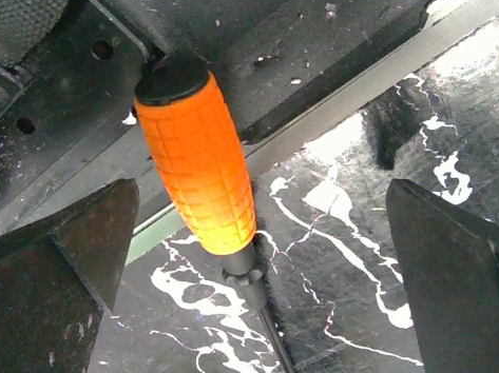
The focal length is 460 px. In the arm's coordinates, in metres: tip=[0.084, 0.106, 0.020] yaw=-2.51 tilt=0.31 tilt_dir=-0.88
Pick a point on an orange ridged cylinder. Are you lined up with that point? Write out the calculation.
Orange ridged cylinder: at (189, 125)
Spot straight below the gripper: (261, 161)
Offset right in the image ≈ -0.019 m
Offset up in the image ≈ 0.030 m
Image right, in the arm's axes = (cos(yaw), sin(yaw)) = (cos(-2.51), sin(-2.51)) = (-0.807, -0.590)
Image up, in the arm's axes = (-sin(yaw), cos(yaw)) = (0.590, -0.807)
Move = offset right × image right + offset up × image up = -0.019 × (-0.807, -0.590) + 0.030 × (0.590, -0.807) = (0.033, -0.013) m
Goal = tip + move = (0.084, 0.106) + (0.033, -0.013) = (0.117, 0.093) m
Distance to move = √(0.033² + (-0.013)²) = 0.035 m
Lined up (within 0.02 m)? 0.035 ≥ 0.02, so no
